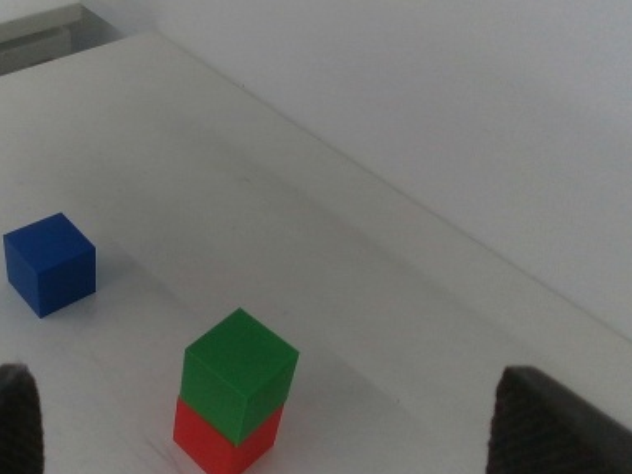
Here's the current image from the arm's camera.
true width of the green cube at <240, 362> ... 7 cm
the blue cube at <50, 255> → the green cube at <240, 362> length ... 19 cm
depth of the green cube at <240, 362> ... 44 cm
